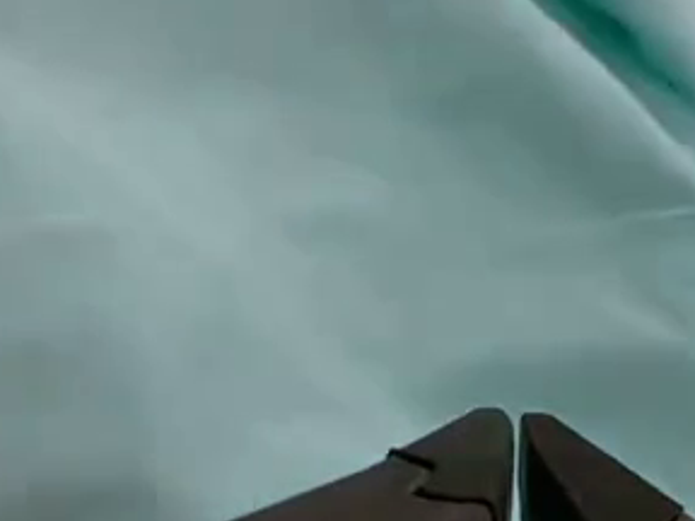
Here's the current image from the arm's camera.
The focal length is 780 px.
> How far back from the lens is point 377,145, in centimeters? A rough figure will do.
20
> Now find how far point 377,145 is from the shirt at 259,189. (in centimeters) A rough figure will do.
3
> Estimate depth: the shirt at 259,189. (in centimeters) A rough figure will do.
19
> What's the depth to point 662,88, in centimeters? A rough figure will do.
23
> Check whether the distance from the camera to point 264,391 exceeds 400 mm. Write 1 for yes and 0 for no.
0
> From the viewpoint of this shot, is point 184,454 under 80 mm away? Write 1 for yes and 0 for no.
0
